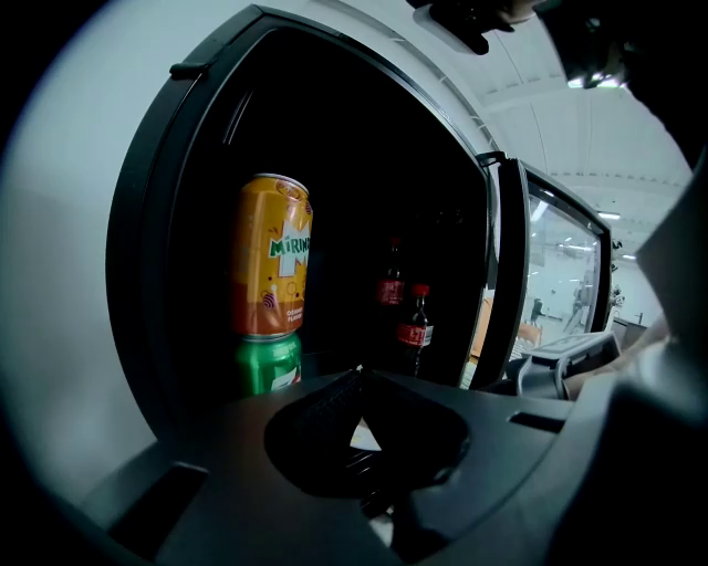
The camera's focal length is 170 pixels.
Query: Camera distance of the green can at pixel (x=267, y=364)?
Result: 4.0 in.
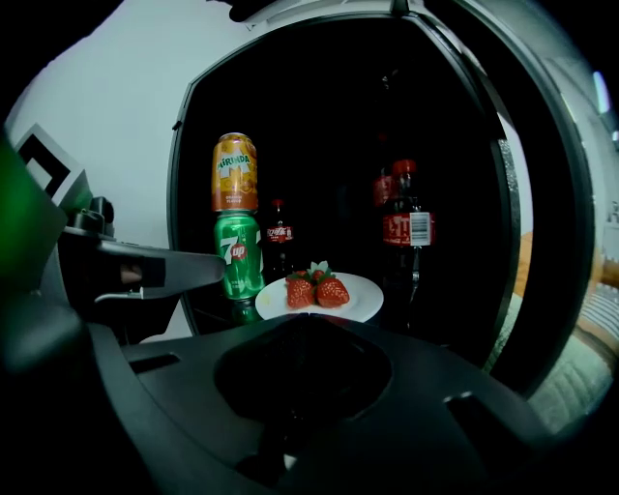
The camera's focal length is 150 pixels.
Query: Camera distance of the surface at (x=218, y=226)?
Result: 6.5 in.
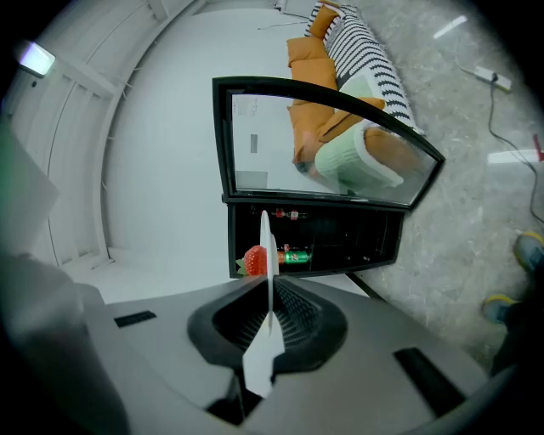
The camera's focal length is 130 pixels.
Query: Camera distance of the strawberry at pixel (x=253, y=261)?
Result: 5.0 in.
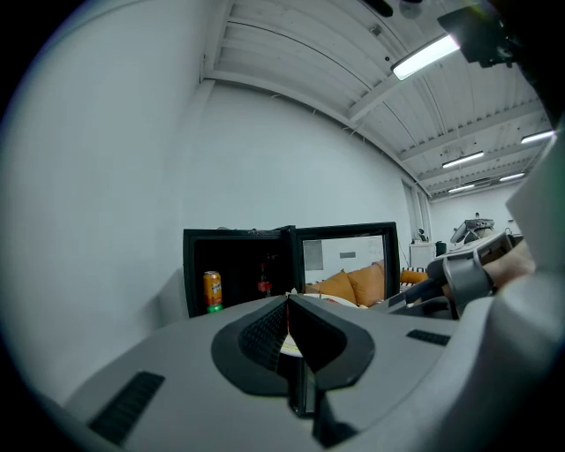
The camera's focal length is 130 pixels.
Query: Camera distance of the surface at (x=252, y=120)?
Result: 41.2 in.
